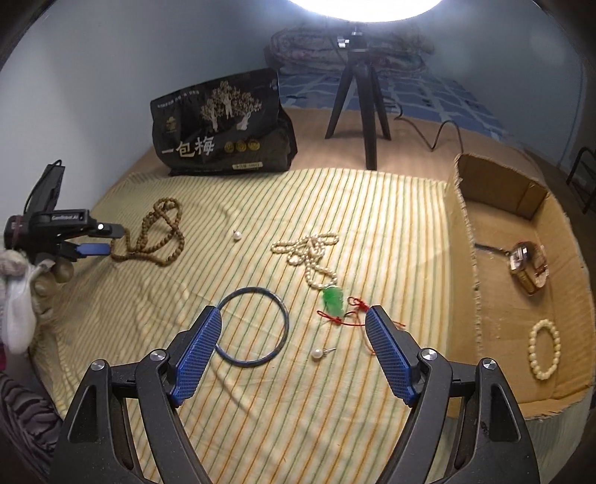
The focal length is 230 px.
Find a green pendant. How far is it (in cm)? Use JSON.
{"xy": [332, 295], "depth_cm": 18.7}
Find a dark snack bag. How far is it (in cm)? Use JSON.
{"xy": [226, 125], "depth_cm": 27.8}
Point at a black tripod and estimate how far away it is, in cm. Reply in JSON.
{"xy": [358, 66], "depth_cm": 22.5}
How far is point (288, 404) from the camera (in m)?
0.14
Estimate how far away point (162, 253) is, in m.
0.25
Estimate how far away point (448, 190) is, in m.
0.21
